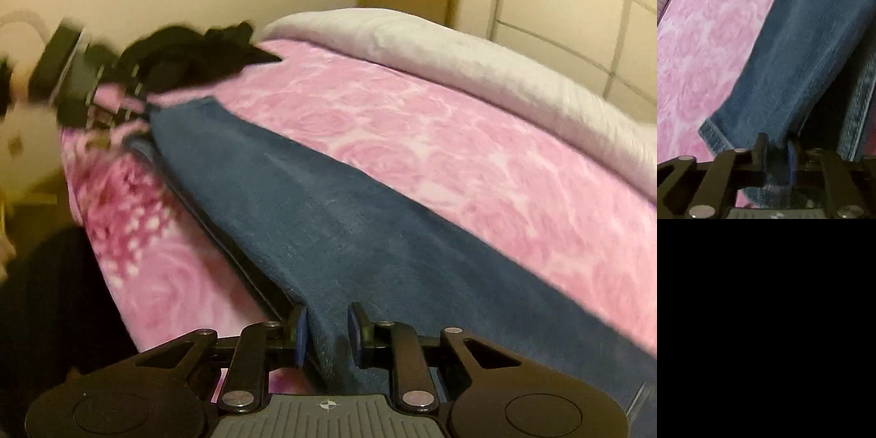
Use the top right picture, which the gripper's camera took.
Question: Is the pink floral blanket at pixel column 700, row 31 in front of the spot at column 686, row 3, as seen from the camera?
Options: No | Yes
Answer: Yes

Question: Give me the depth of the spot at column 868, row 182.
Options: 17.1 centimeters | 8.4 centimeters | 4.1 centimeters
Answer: 8.4 centimeters

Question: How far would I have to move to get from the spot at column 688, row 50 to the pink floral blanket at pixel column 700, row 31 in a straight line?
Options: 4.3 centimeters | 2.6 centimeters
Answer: 4.3 centimeters

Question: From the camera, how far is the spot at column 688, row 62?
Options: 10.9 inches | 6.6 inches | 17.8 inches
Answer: 17.8 inches

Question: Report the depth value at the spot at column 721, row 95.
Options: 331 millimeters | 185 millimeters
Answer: 331 millimeters

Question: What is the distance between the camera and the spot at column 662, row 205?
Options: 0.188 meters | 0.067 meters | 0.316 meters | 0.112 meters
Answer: 0.067 meters

